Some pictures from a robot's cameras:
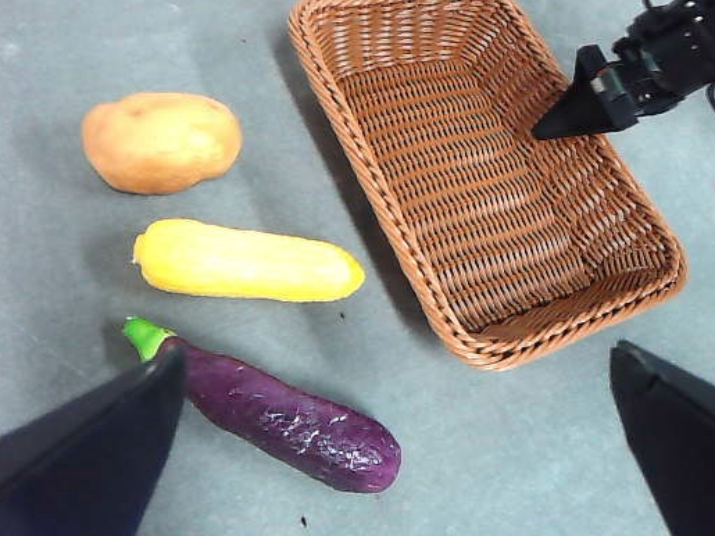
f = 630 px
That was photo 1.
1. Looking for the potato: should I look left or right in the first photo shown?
left
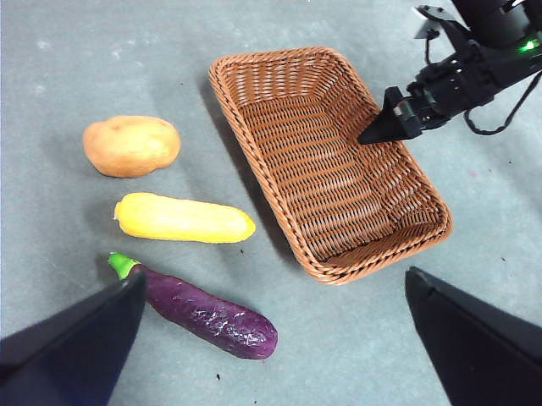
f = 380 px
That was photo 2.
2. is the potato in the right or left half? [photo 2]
left
